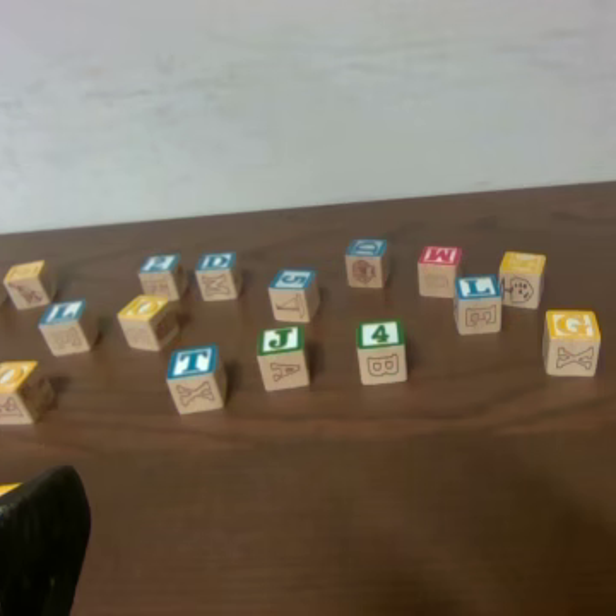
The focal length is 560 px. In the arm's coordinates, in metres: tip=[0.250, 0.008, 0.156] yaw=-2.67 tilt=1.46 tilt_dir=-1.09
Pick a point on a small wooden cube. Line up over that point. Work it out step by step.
Small wooden cube: pixel (574, 336)
Spot straight below the gripper: below the picture
Error right in the picture ~ 0.120 m
Error up in the picture ~ 0.217 m
Picture right, in the arm's axes = (cos(yaw), sin(yaw)) = (cos(-2.67), sin(-2.67)) = (-0.891, -0.454)
Picture up, in the arm's axes = (-sin(yaw), cos(yaw)) = (0.454, -0.891)
Move = error right * picture right + error up * picture up = 0.120 * (-0.891, -0.454) + 0.217 * (0.454, -0.891) = (-0.008, -0.248) m
Target = tip + move = (0.250, 0.008) + (-0.008, -0.248) = (0.242, -0.240) m
Length of the move = sqrt((-0.008)**2 + (-0.248)**2) = 0.248 m
Lined up to begin with (within 0.02 m)? 0.248 >= 0.02, so no
